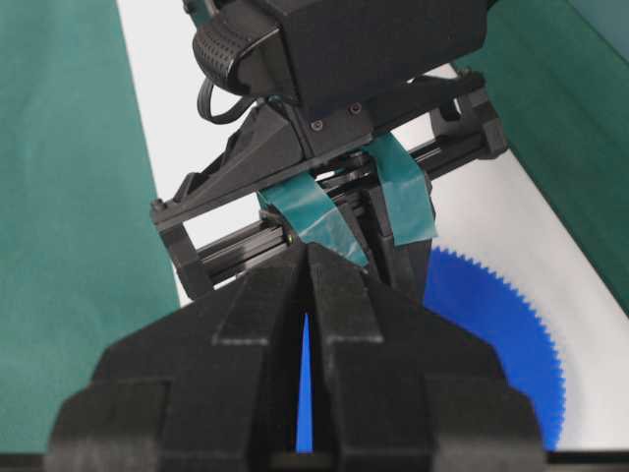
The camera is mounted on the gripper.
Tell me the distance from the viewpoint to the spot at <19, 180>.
It's about 46.3 centimetres away.

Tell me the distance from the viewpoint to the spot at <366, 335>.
It's about 8.8 centimetres away.

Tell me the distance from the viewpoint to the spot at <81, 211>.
It's about 43.3 centimetres away.

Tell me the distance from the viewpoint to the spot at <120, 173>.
It's about 44.6 centimetres away.

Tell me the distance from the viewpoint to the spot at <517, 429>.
It's about 6.8 centimetres away.

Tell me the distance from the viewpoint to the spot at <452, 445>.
It's about 6.6 centimetres away.

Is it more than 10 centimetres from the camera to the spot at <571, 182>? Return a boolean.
True

